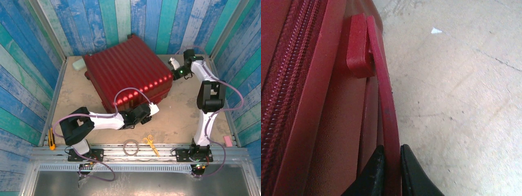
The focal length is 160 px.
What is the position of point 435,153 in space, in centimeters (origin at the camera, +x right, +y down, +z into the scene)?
(4.2, 5.3, 15.2)

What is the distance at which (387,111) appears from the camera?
8.2 centimetres

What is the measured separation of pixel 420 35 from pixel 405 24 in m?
0.033

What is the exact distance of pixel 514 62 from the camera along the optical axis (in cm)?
15.5

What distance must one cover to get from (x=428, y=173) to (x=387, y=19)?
21.5 centimetres

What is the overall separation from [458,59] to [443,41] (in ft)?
0.101

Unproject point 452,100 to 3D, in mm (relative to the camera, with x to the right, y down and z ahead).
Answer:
(62, 3, 164)

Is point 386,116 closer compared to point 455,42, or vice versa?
point 386,116

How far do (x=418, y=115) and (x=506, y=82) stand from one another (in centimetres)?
9.0

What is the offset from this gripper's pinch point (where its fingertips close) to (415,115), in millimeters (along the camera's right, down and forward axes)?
(24, -15, 77)

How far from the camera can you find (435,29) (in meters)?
0.203

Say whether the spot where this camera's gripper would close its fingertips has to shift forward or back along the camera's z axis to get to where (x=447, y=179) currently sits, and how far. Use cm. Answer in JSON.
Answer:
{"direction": "forward", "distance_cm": 4.5}

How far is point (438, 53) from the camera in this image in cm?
18.9

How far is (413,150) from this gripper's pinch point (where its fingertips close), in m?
0.071

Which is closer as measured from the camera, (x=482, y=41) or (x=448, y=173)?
(x=448, y=173)

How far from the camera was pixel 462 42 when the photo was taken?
18.3 cm

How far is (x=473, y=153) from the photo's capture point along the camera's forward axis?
141 mm

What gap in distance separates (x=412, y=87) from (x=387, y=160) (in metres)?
0.123

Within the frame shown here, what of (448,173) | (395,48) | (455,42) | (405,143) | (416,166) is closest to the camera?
(416,166)

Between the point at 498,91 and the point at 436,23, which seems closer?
the point at 498,91

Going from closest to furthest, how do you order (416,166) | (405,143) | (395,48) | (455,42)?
(416,166), (405,143), (455,42), (395,48)

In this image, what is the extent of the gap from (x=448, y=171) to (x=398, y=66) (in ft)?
0.425

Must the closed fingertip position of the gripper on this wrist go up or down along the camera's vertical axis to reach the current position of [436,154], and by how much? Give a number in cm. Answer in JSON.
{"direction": "down", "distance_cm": 2.1}

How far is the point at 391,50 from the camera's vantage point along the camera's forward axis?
216mm

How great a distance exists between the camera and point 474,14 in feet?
0.625

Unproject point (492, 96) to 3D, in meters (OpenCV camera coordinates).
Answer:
(0.096, -0.002, 0.151)

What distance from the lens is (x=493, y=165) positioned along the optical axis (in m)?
0.132
